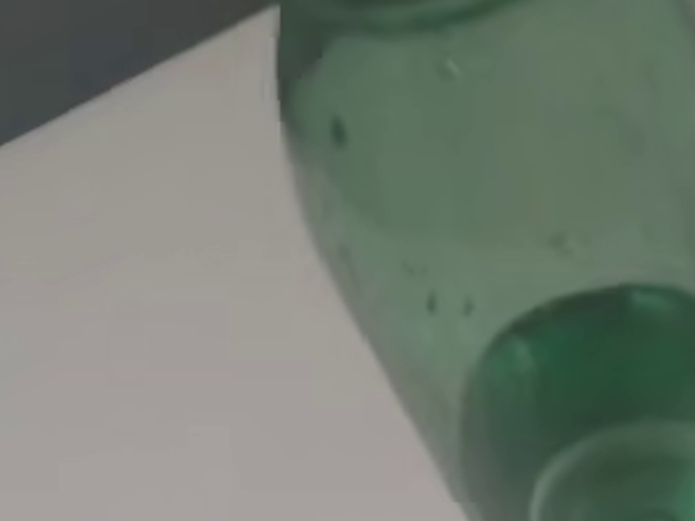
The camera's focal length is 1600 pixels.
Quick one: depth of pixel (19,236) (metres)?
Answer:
Roughly 0.484 m from the viewpoint.
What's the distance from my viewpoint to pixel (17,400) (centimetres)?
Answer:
43.8 cm from the camera.
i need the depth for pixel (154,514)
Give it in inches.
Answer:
I'd say 15.6 in.
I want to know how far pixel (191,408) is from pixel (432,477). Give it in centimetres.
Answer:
approx 7.2 cm
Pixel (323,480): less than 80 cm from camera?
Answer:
Yes
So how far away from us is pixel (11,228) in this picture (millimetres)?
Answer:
Roughly 487 mm.
